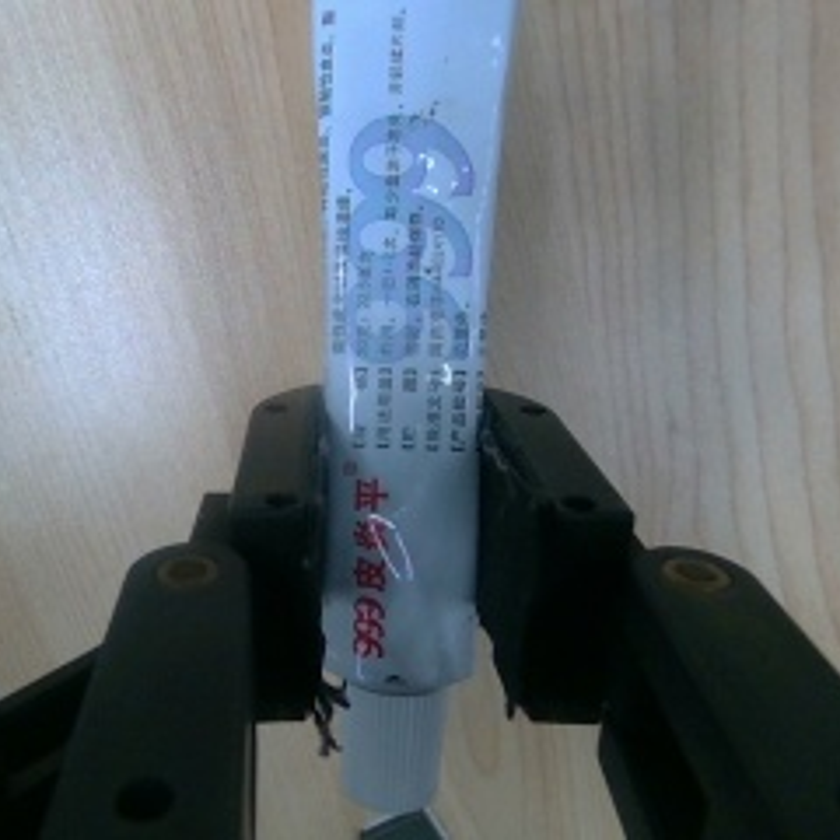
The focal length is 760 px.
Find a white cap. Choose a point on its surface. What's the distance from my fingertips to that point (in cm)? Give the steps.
Where the fingertips would meet: at (381, 463), depth ≈ 11.2 cm
White cap: at (390, 722), depth ≈ 9.5 cm
Ahead = object depth - fingertip depth = 9.5 - 11.2 = -1.7 cm
Right of the fingertips ≈ 0.0 cm
Down from the fingertips ≈ 3.2 cm
Straight-line distance = sqrt(ahead^2 + right^2 + down^2) = sqrt((-1.7)^2 + 0.0^2 + 3.2^2) = 3.6 cm
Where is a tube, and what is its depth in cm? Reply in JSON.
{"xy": [411, 57], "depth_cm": 8.2}
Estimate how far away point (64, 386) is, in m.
0.178
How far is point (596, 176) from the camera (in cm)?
17.0
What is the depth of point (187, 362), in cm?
17.8
